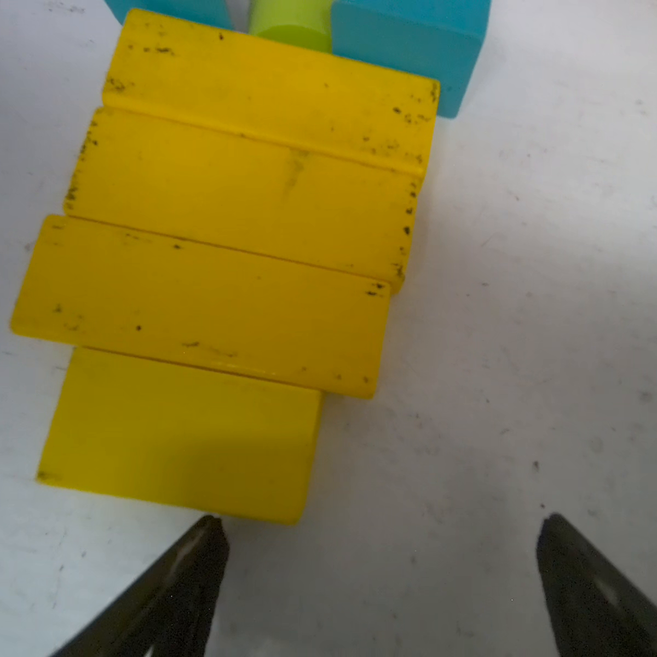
Question: Determine the lateral and vertical displacement of the end effector required to align it with the shorter yellow block in the tool frame.
Answer: left by 4.9 cm / up by 2.7 cm

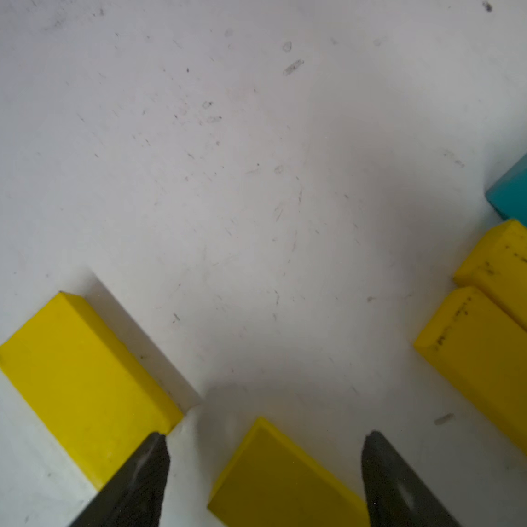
Question: Determine the lateral and vertical displacement of the end effector required to align it with the yellow block located at 285,491 in the tool frame.
Answer: right by 0.6 cm / down by 1.9 cm

